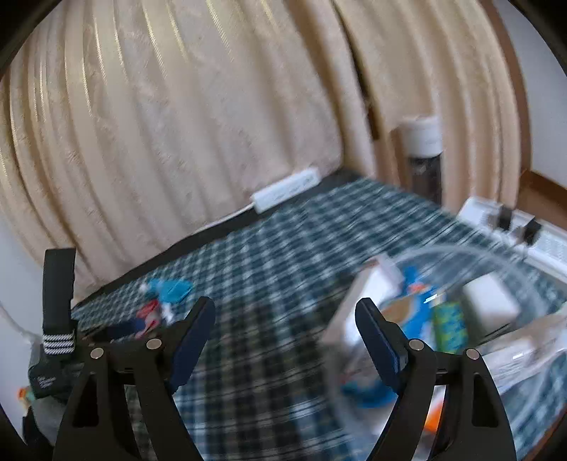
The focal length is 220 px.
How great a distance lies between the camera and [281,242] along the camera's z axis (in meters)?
0.401

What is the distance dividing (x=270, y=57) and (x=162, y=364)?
554 millimetres

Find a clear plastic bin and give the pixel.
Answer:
(471, 301)

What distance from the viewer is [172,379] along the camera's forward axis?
0.057 meters

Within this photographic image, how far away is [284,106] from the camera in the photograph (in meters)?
0.444

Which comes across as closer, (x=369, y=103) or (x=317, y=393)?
(x=317, y=393)

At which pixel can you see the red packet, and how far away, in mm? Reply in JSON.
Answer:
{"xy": [149, 314], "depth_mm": 314}

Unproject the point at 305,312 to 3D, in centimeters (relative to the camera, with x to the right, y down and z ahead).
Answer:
(2.5, 8.6, 25.0)

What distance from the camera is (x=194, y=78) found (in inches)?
14.92

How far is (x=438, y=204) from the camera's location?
56.5cm

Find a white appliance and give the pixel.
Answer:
[514, 227]

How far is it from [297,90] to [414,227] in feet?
1.376

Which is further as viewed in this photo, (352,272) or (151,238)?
(151,238)

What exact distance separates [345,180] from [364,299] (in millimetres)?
476

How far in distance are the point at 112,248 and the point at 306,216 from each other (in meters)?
0.573

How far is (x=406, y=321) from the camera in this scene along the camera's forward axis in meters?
0.129

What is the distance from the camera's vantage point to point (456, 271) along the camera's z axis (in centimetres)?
20.1

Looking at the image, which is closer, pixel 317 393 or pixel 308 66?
pixel 317 393

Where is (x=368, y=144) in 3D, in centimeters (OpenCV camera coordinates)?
(21.7, -24.9, 49.9)

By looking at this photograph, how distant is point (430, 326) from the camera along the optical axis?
0.478 ft

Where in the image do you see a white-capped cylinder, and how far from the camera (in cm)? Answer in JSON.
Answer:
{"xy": [424, 153], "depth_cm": 45.5}
